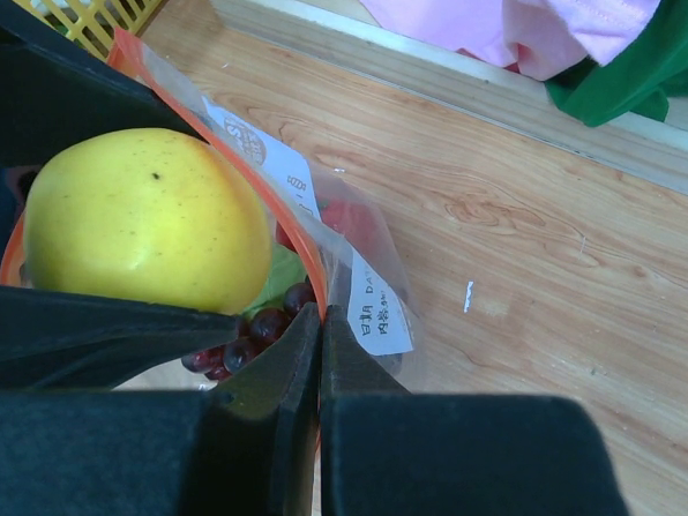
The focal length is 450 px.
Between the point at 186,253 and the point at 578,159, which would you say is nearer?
the point at 186,253

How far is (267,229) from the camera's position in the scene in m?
0.161

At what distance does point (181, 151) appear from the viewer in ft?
0.466

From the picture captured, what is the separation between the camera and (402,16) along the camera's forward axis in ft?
1.401

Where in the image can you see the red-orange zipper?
(308, 261)

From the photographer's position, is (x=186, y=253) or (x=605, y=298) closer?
(x=186, y=253)

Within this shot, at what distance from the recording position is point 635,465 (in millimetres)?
321

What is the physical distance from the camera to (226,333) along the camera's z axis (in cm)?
14.1

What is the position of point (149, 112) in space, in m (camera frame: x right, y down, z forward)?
(-0.068, -0.051, 0.157)

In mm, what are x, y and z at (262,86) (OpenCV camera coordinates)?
(-79, -166, 433)

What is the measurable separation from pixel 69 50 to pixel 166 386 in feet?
0.963

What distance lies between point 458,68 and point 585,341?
236 mm

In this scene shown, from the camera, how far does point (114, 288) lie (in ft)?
0.414

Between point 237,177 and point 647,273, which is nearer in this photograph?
point 237,177

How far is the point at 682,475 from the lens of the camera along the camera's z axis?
316 mm

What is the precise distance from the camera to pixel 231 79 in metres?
0.439

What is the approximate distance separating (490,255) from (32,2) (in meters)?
0.429

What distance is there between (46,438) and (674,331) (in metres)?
0.416
